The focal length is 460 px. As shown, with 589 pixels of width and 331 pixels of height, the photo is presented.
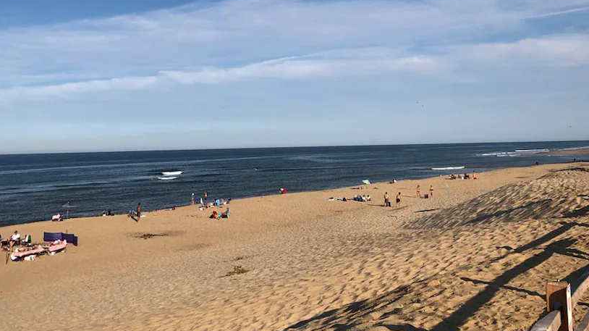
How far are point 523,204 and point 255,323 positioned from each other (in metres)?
12.3

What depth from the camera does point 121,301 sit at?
13.5m

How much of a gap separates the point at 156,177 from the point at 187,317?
6506 centimetres

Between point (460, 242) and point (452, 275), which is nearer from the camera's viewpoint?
point (452, 275)

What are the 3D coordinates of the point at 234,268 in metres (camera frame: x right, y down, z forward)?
(-2.10, 3.58, 16.01)

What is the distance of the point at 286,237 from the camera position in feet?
73.5

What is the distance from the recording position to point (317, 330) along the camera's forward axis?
302 inches

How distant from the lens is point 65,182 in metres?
67.4

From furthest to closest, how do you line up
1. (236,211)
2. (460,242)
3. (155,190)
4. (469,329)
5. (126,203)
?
(155,190) → (126,203) → (236,211) → (460,242) → (469,329)

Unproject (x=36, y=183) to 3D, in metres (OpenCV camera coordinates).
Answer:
(-38.27, 2.73, 65.59)

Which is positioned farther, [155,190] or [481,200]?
[155,190]

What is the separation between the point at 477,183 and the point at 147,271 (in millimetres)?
36885

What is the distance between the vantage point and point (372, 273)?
444 inches

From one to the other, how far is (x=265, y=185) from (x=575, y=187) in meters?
40.5

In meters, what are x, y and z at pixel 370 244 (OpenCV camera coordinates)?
(2.73, 2.85, 16.92)

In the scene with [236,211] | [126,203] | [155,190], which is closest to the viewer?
[236,211]

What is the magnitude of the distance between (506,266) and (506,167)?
6807 centimetres

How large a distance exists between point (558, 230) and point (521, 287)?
461 cm

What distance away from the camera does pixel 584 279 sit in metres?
5.21

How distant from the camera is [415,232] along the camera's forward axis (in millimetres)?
18271

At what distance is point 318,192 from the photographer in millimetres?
45484

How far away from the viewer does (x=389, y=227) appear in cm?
2270

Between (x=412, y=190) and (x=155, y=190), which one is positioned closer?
(x=412, y=190)
